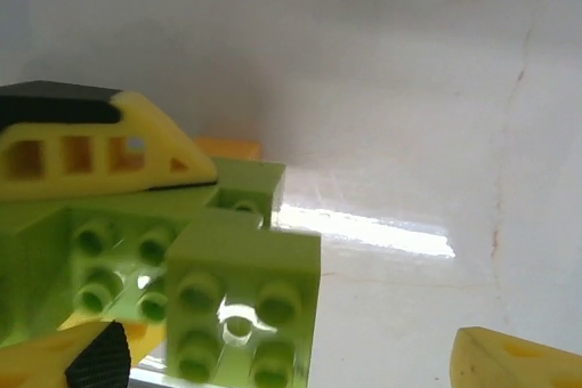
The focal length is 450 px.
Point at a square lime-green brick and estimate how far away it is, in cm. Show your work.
Pixel: (242, 284)
Endpoints: (229, 386), (248, 227)
Size in the image = √((248 − 229)² + (386 − 227)²) = 160 px
Physical size ≈ 3.6 cm
Depth = focal length × physical size / size in the image = 450 × 3.6 / 160 = 10.1 cm
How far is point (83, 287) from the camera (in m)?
0.119
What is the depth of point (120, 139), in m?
0.123
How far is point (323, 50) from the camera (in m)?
0.193
